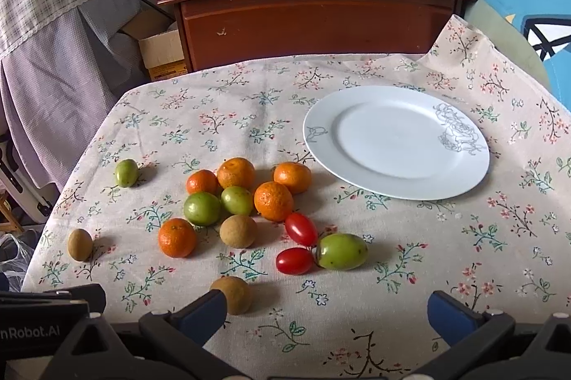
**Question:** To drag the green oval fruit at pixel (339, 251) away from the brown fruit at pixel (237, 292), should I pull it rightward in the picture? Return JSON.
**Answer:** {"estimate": "yes"}

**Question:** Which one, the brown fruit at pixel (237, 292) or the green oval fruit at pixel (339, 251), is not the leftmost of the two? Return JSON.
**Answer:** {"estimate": "the green oval fruit"}

